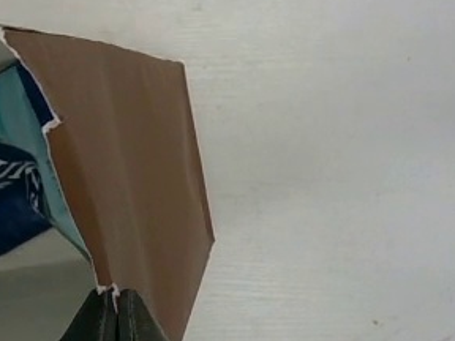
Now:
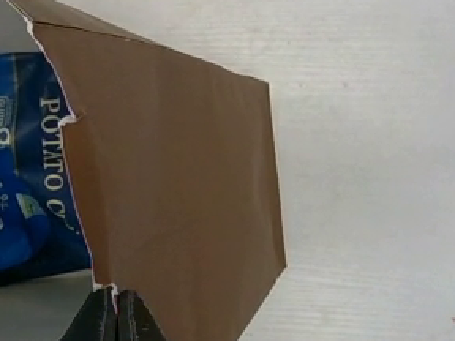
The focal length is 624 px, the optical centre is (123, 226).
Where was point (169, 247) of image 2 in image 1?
hidden
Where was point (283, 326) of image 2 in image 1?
[217, 340]
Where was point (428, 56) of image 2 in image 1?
[335, 75]
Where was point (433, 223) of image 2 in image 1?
[349, 233]
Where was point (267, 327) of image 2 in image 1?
out of view
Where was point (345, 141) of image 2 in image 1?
[263, 159]
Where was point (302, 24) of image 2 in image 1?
[216, 49]
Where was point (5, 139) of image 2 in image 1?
moved
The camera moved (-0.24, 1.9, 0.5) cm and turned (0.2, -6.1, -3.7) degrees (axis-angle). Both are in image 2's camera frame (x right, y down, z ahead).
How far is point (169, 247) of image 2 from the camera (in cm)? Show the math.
Same point in image 1: hidden, so can't triangulate
Depth by eye ≈ 18.4 cm
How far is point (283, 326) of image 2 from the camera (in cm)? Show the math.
Same point in image 1: (217, 340)
Lens distortion: small
Without the rotation = (217, 340) rotated by (-0.2, 6.1, 3.7) degrees = (278, 353)
Parallax in y = 353 − 326 = 27 px
Pixels from centre = 353 − 226 = 127 px
Depth = (focal length × move down − pixels from centre × move ahead) ÷ parallax = (624 × 1.9 − 127 × 0.5) ÷ 27 = (1185.6 − 63.5) ÷ 27 = 1122.1 ÷ 27 = 41.6 cm
